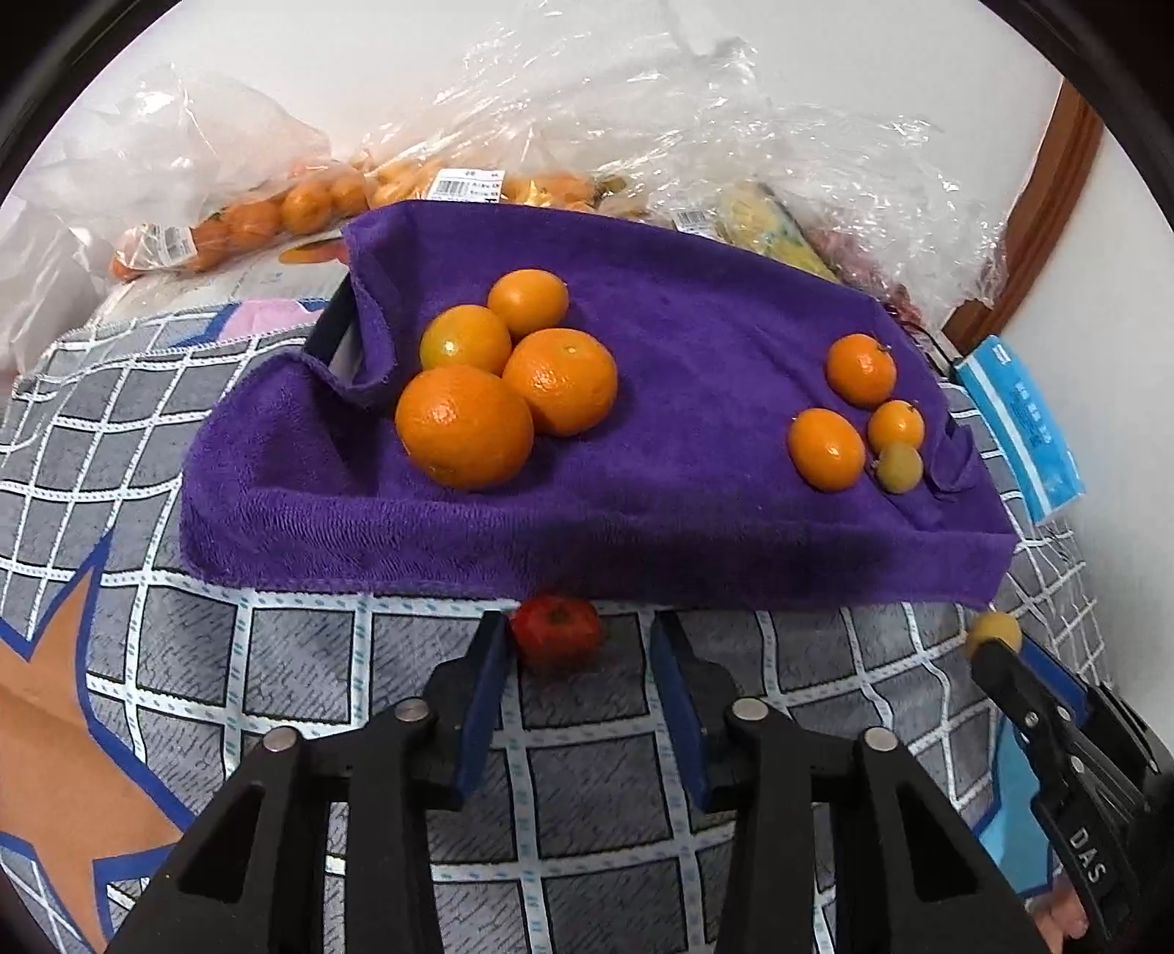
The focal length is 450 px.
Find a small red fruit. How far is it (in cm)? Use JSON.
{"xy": [556, 630], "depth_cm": 11.0}
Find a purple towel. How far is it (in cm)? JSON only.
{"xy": [682, 498], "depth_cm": 15.7}
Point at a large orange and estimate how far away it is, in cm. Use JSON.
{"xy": [825, 448], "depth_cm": 16.1}
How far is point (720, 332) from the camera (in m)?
0.227
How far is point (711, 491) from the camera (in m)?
0.163
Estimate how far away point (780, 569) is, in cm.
12.6
